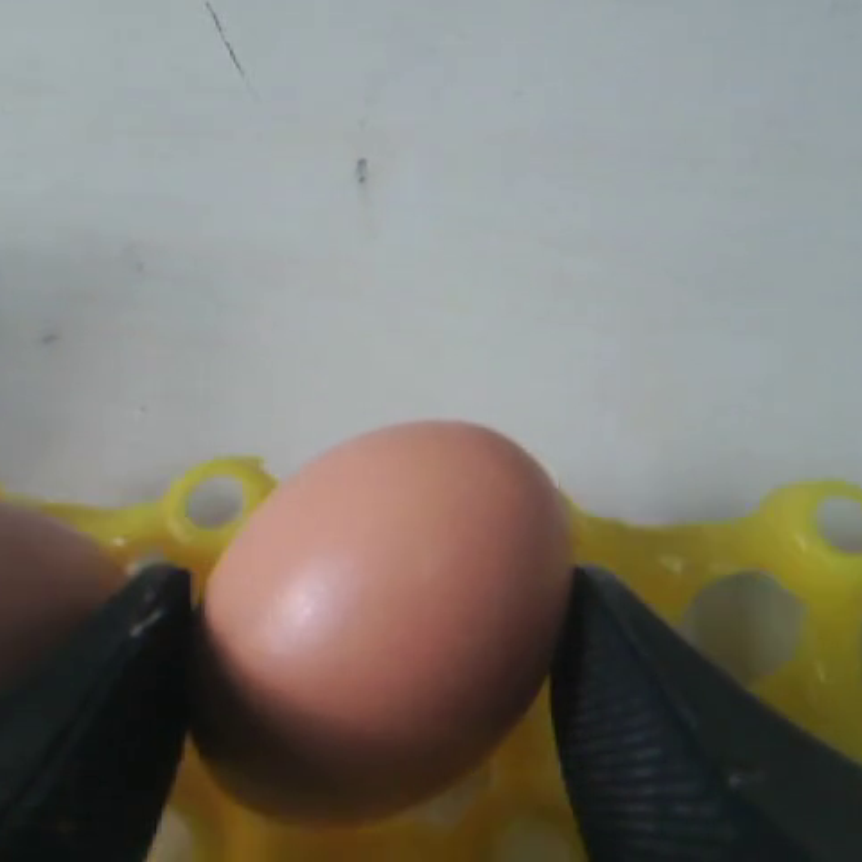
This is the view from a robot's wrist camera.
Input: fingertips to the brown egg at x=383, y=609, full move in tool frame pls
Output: right 0.0 centimetres / up 2.0 centimetres / back 2.5 centimetres
